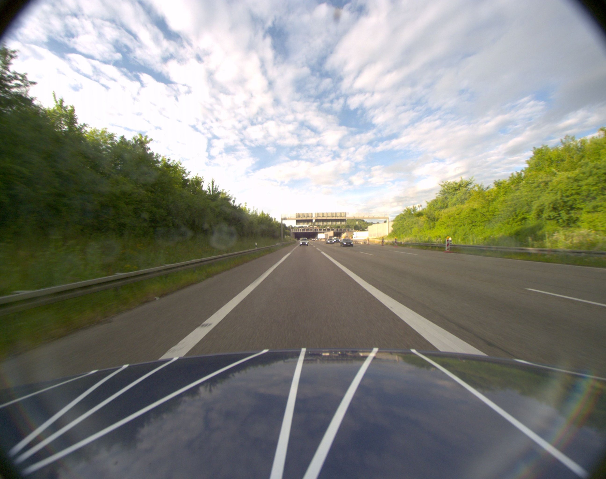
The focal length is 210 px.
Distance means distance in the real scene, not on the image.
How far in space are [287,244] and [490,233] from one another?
36.2 metres

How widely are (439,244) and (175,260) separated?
81.6 feet

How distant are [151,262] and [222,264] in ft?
14.0

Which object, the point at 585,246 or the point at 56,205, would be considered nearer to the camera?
the point at 56,205

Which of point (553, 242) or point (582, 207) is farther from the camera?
point (582, 207)

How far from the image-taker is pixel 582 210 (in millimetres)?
16415

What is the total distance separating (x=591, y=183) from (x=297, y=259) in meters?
21.8

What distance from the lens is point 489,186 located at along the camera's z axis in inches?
1342

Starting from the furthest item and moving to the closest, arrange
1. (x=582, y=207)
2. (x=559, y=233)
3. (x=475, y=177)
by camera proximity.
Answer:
(x=475, y=177) > (x=582, y=207) > (x=559, y=233)

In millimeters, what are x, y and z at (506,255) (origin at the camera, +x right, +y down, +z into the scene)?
(14419, 940, 15194)

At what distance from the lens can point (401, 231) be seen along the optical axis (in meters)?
47.5

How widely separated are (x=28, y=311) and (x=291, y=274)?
24.7 feet

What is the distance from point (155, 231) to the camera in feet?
44.4

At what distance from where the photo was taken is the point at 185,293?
7.12 m

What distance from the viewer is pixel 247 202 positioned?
162 ft

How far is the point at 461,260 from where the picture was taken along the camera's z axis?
44.4ft

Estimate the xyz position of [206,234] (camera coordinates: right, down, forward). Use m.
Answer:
(-10.09, -0.82, 21.99)

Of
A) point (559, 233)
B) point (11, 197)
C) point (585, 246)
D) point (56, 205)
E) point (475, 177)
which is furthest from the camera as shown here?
point (475, 177)

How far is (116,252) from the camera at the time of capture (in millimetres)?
9832

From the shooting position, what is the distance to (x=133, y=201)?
12.1 metres

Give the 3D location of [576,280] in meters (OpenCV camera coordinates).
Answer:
(9.51, 1.34, 7.44)

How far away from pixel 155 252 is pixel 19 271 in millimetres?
6283

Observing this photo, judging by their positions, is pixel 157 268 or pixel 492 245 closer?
pixel 157 268
